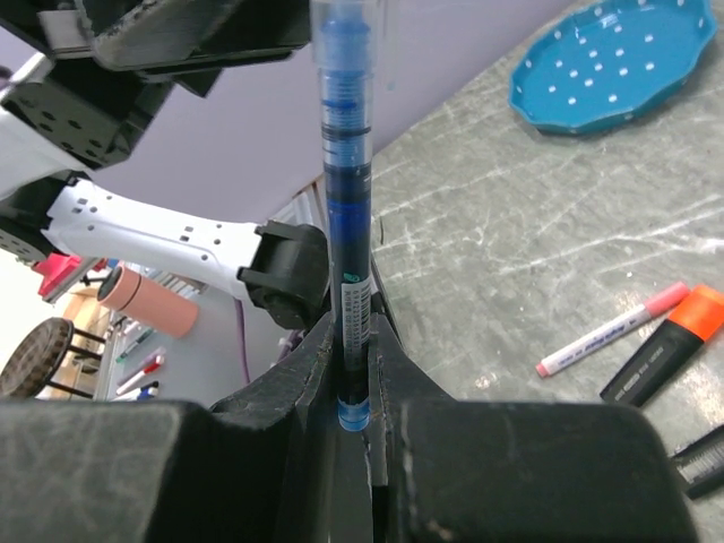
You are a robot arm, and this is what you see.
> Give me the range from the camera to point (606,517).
2.9 cm or so.
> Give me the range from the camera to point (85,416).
About 3.3 cm from the camera.
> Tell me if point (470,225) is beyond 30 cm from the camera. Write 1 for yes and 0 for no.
1
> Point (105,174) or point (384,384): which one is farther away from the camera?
Point (105,174) is the farther one.
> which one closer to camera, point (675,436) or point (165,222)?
It's point (675,436).
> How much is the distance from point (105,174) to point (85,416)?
Close to 70.3 cm.
